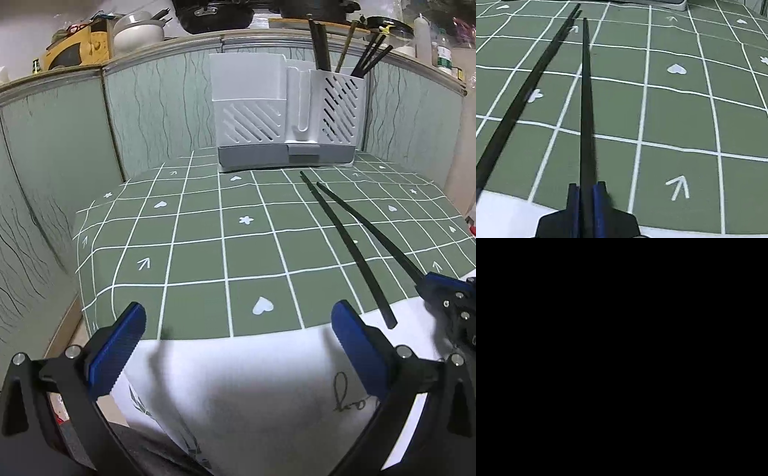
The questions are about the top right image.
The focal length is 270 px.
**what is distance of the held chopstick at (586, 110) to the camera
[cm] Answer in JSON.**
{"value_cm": 16.7}

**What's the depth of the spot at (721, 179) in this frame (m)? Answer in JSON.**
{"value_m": 0.141}

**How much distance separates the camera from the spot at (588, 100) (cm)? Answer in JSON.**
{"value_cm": 17.4}

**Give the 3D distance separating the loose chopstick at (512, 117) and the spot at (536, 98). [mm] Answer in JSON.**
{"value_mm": 22}

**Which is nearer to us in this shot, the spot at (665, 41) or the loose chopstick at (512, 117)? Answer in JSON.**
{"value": "loose chopstick at (512, 117)"}

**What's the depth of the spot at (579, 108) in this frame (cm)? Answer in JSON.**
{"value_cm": 16.8}

